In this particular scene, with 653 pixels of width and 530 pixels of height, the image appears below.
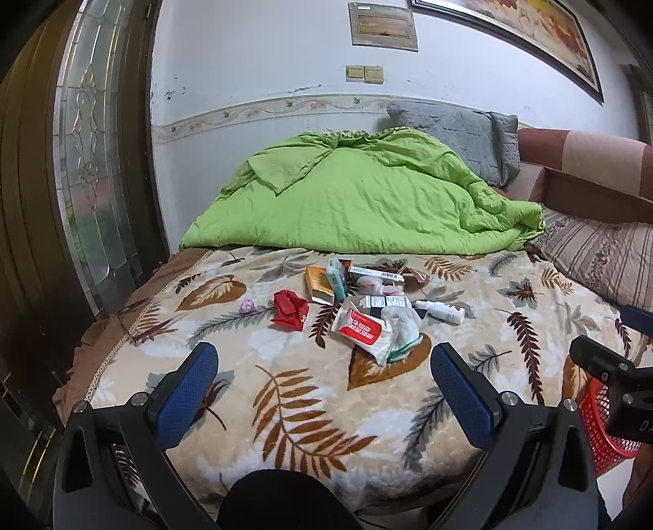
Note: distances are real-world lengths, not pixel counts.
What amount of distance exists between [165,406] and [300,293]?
0.446m

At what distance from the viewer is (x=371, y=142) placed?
0.957m

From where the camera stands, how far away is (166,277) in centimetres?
59.4

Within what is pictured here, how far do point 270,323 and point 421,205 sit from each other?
64.5 cm

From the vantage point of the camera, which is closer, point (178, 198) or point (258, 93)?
point (258, 93)

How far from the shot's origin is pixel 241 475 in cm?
19.5

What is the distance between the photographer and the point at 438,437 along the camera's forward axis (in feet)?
0.742

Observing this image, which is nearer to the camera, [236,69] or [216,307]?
[216,307]

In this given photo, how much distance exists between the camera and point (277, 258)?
68.0cm

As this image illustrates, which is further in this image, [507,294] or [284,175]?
[284,175]

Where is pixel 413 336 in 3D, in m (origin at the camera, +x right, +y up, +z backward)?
(0.125, -0.092, -0.333)

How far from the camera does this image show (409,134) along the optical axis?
2.813 ft

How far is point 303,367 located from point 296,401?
0.189ft

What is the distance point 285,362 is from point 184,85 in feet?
4.373

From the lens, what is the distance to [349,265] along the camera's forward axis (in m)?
0.522

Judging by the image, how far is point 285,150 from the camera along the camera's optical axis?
842 millimetres

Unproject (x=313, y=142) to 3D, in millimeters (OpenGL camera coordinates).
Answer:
(-44, 474, -834)

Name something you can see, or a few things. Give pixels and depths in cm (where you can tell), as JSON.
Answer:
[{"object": "crumpled red wrapper", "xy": [290, 311], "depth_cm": 42.6}, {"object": "grey pillow", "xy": [457, 135], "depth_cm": 85.9}, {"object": "leaf-patterned blanket", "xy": [286, 387], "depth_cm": 29.6}, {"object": "red mesh basket", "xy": [598, 438]}, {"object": "orange box", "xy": [318, 283], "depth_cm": 49.5}, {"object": "white spray bottle", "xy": [441, 312], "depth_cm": 42.0}]
